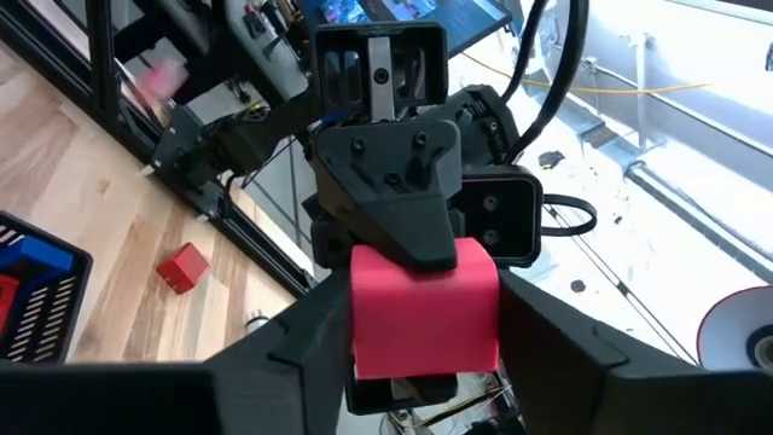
To aim the arm at the basket at (36, 336), jog it 271 millimetres to the left and 127 millimetres down.
The approach-axis offset between the TCP and the basket at (36, 336) is 144 millimetres.
Along the camera's viewing axis, the small red block at (425, 315) is 93 millimetres out.
